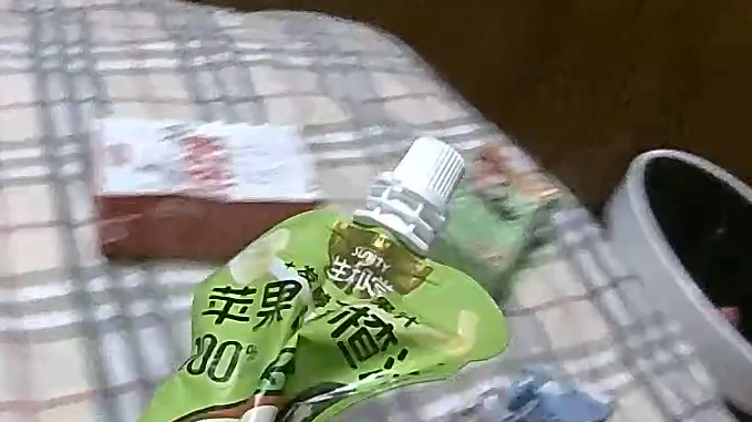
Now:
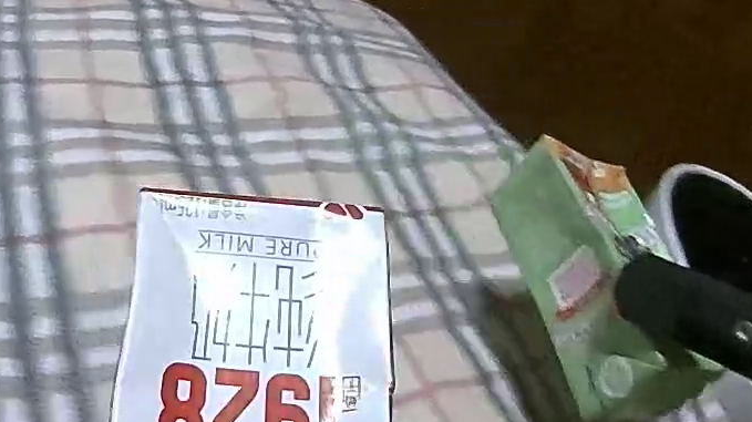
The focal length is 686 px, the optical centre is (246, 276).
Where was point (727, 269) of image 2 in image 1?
[701, 241]
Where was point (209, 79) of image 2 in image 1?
[246, 95]
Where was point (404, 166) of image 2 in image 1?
hidden
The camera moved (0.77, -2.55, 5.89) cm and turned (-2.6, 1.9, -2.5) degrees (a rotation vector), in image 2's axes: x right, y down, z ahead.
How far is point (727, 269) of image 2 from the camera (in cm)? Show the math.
Same point in image 1: (701, 241)
Lens distortion: too large to triangulate
Depth by eye ≈ 37.2 cm
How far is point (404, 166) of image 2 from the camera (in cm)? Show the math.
Same point in image 1: hidden, so can't triangulate
Depth by eye ≈ 28.0 cm
